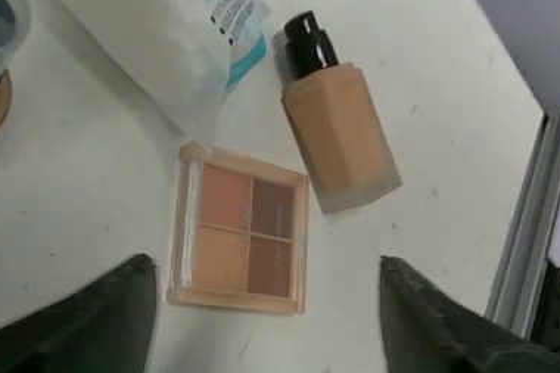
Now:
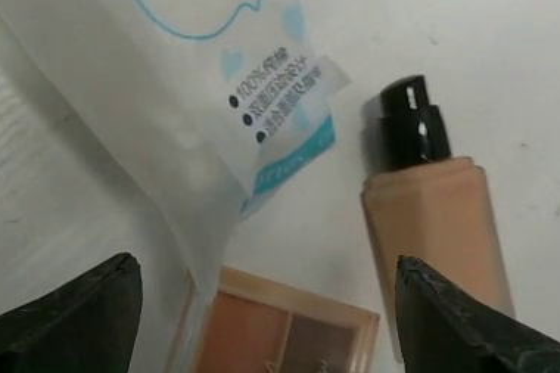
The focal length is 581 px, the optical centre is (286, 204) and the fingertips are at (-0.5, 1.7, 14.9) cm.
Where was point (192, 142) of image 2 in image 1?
[193, 46]
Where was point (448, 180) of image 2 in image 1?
[340, 77]
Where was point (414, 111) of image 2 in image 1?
[310, 34]
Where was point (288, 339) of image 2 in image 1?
[253, 195]
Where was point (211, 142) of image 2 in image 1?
[204, 44]
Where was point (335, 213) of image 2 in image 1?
[265, 113]
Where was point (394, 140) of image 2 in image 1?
[298, 58]
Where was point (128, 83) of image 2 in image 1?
[146, 13]
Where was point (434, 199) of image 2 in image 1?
[333, 90]
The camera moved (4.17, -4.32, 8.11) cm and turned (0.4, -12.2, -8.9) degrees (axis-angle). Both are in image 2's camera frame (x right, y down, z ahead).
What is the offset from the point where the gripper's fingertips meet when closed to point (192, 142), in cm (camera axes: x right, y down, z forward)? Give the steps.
Match in image 1: (193, 46)
Lens distortion: small
With the camera's turn undone = (193, 46) rotated by (-0.4, 12.2, 8.9) degrees = (342, 49)
Shift in x = 342 - 192 = 150 px
Pixels from centre = 342 - 286 = 56 px
Depth = (focal length * move right - pixels from centre * move ahead) / shift = (581 * 4.17 - 56 * 8.11) / 150 = (2422.77 - 454.16) / 150 = 1968.61 / 150 = 13.1 cm
Right of the camera = (x - centre x) * depth / focal length = (192 - 286) * 13.1 / 581 = -2.1 cm
Down from the camera = (y - centre y) * depth / focal length = (142 - 204) * 13.1 / 581 = -1.4 cm
From the fingertips = (right, down, depth) - fingertips = (-2.1, -1.4, 13.1) - (-0.5, 1.7, 14.9) = (-1.6, -3.1, -1.8) cm
Between the fingers? no
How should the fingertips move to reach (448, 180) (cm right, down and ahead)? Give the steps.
Match in image 1: (340, 77)
Lens distortion: small
With the camera's turn undone = (340, 77) rotated by (-0.4, 12.2, 8.9) degrees = (489, 96)
Shift in y = 96 - 180 = -84 px
Pixels from centre = 96 - 204 = -108 px
Depth = (focal length * move down - pixels from centre * move ahead) / shift = (581 * (-4.32) - (-108) * 8.11) / (-84) = (-2509.92 - (-875.88)) / (-84) = -1634.04 / (-84) = 19.5 cm
Right of the camera = (x - centre x) * depth / focal length = (448 - 286) * 19.5 / 581 = 5.4 cm
Down from the camera = (y - centre y) * depth / focal length = (180 - 204) * 19.5 / 581 = -0.8 cm
From the fingertips = (right, down, depth) - fingertips = (5.4, -0.8, 19.5) - (-0.5, 1.7, 14.9) = (5.9, -2.5, 4.6) cm
Between the fingers? no
